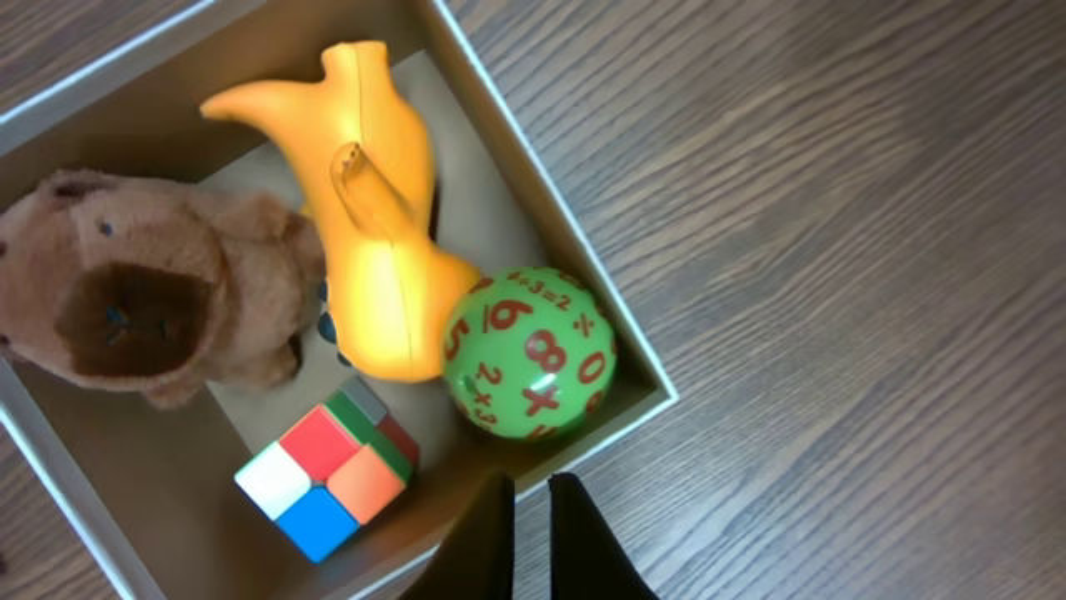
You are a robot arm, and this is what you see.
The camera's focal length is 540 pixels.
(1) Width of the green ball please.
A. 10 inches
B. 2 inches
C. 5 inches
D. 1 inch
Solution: B
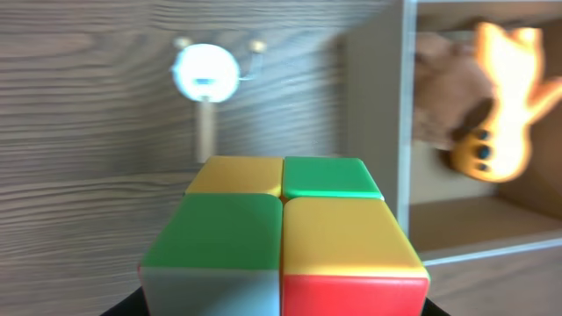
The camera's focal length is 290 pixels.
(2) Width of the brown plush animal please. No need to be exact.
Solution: 2 inches
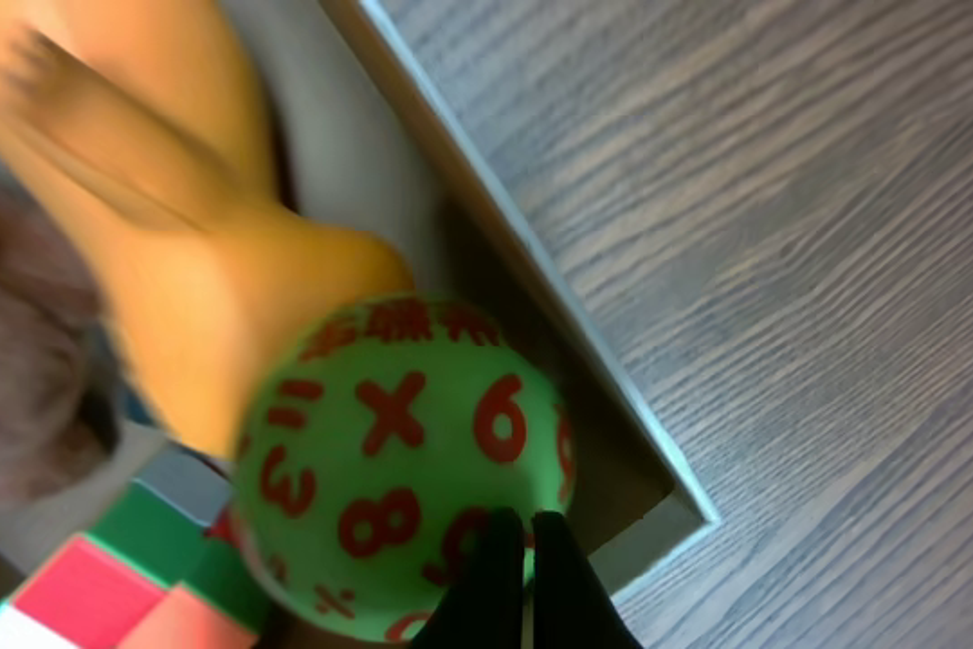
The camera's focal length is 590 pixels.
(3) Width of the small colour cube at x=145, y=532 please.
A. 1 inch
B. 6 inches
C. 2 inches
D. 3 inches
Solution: A
